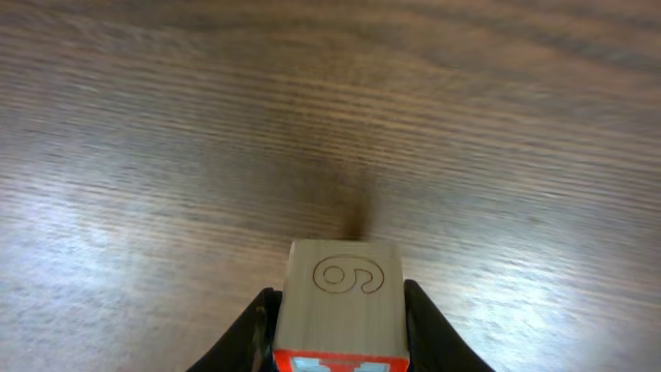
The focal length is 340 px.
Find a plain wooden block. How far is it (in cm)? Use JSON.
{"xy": [341, 331], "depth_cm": 7.2}
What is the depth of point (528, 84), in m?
0.099
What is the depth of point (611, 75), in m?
0.096
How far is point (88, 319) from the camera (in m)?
0.139
